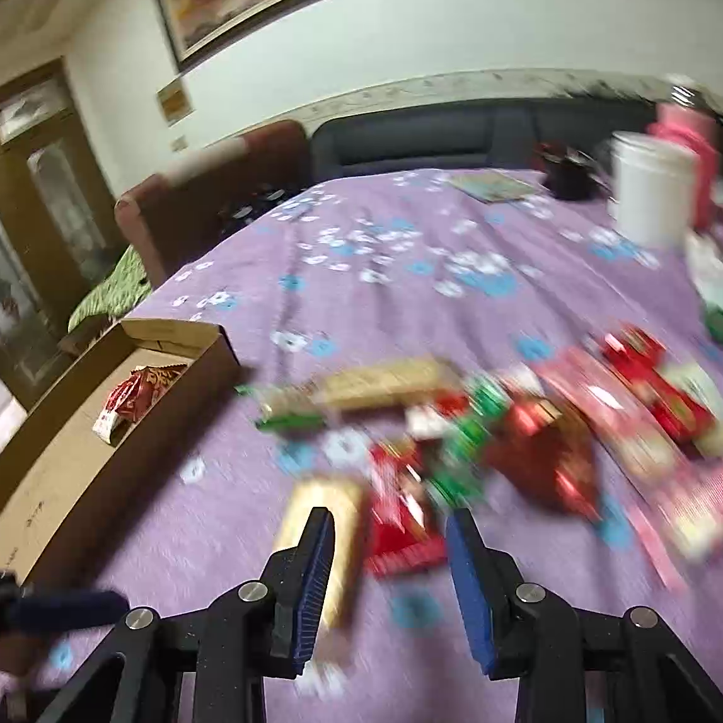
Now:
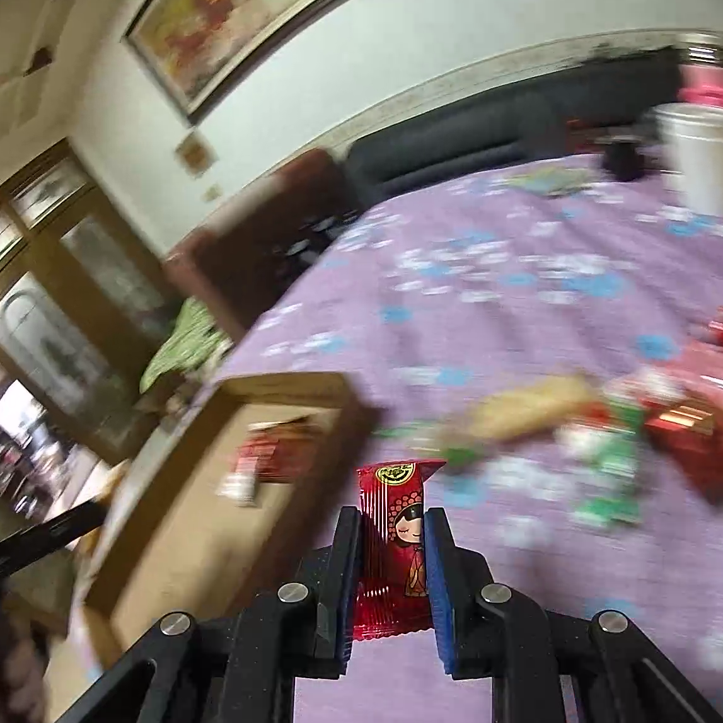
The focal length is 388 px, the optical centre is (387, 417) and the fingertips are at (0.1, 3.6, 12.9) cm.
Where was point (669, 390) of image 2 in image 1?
[531, 388]
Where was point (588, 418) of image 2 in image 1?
[441, 403]
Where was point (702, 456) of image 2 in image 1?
[547, 459]
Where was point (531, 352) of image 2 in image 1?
[404, 334]
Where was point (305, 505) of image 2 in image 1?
[150, 445]
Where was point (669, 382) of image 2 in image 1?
[534, 381]
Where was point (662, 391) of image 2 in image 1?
[523, 388]
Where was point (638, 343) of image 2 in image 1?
[518, 343]
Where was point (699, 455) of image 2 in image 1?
[545, 457]
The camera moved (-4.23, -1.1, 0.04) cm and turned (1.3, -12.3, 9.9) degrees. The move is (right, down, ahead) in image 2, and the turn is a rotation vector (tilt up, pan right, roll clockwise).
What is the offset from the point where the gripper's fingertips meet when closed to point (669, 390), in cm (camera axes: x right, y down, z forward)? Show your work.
Same point in image 1: (531, 388)
Lens distortion: too large to triangulate
Estimated depth ≈ 15.9 cm
Right of the camera ≈ 14.4 cm
Down from the camera ≈ -1.4 cm
From the fingertips = (right, down, depth) − fingertips = (14.4, -1.4, 15.9) − (0.1, 3.6, 12.9) = (14.3, -5.0, 3.0) cm
Between the fingers? no
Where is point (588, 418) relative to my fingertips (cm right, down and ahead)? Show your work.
Same point in image 1: (441, 403)
Lens distortion: too large to triangulate
Estimated depth ≈ 18.8 cm
Right of the camera ≈ 10.8 cm
Down from the camera ≈ 0.0 cm
From the fingertips = (right, down, depth) − fingertips = (10.8, 0.0, 18.8) − (0.1, 3.6, 12.9) = (10.7, -3.6, 5.9) cm
Between the fingers? no
